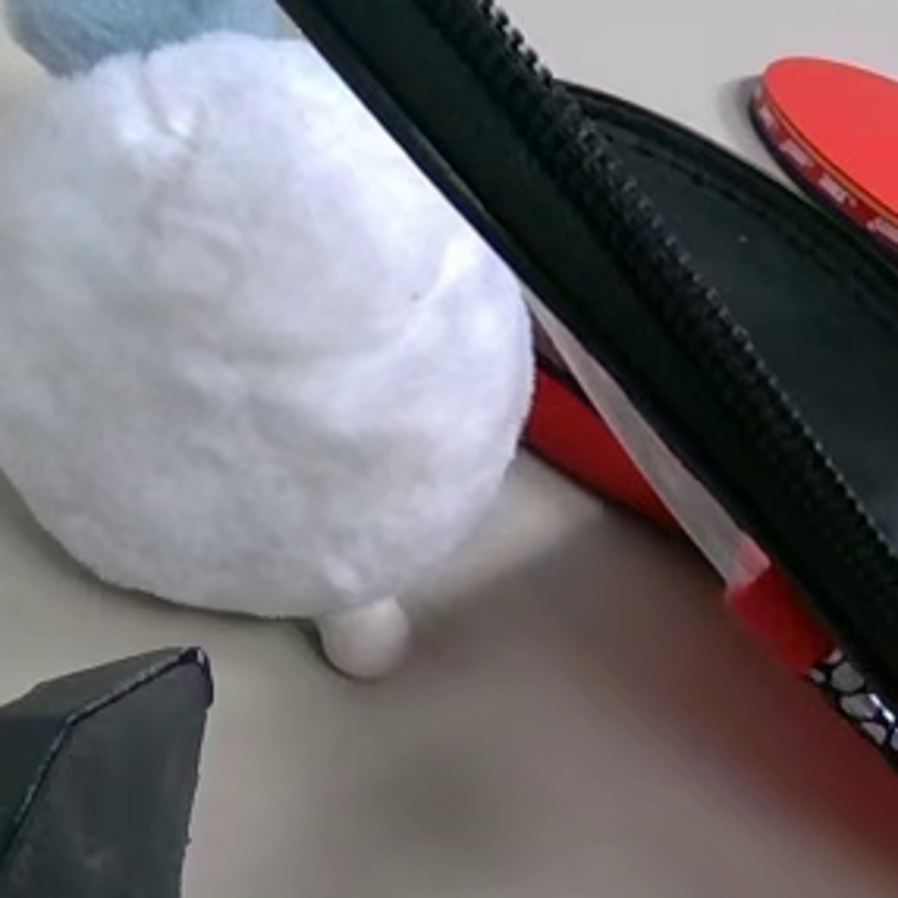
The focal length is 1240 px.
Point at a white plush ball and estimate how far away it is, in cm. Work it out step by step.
Position in the image: (246, 350)
Edges: (25, 114), (426, 568)
Size in pixels = sqrt((426 - 25)^2 + (568 - 114)^2) = 606 px
Actual size ≈ 6.6 cm
Depth = focal length * actual size / size in pixels = 1240 * 6.6 / 606 = 13.5 cm
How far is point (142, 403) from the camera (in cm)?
12.9
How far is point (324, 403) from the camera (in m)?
0.130
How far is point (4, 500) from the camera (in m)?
0.157
